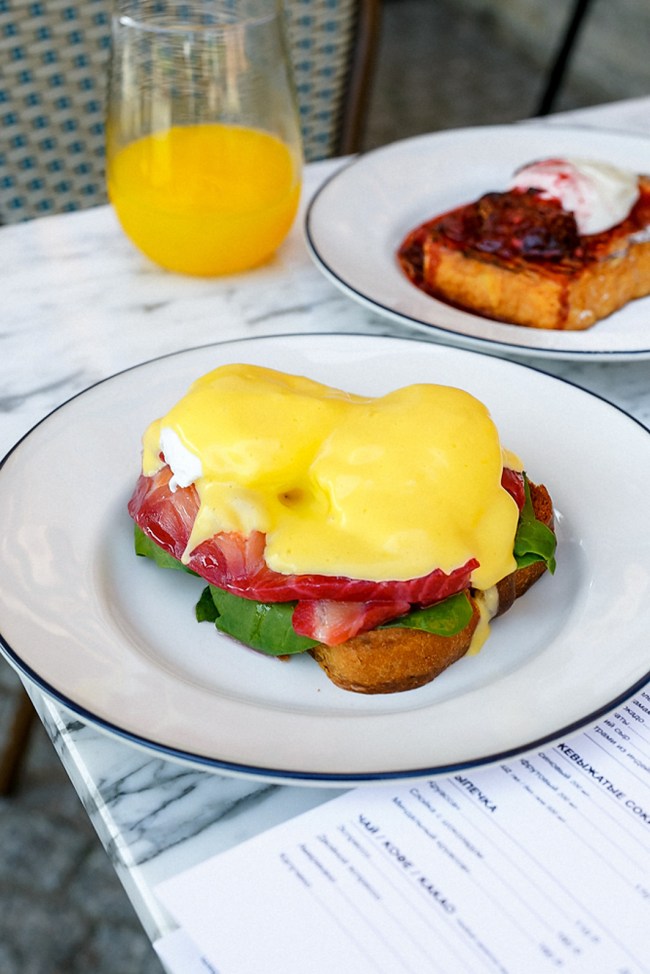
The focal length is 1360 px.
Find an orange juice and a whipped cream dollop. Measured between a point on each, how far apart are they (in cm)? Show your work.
Orange juice: pixel (206, 197), depth ≈ 68.3 cm
Whipped cream dollop: pixel (583, 190), depth ≈ 71.6 cm
Difference across the image ≈ 19.6 cm
Depth difference = 71.6 − 68.3 = 3.3 cm
Straight-line distance = √(difference across the image² + depth difference²) = √(19.6² + 3.3²) = 19.9 cm
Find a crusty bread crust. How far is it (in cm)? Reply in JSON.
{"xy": [416, 645], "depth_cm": 47.9}
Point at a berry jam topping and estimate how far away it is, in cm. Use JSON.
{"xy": [514, 227], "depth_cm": 71.7}
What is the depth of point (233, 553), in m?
0.482
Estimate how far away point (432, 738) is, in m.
0.444
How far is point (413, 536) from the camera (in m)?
0.469
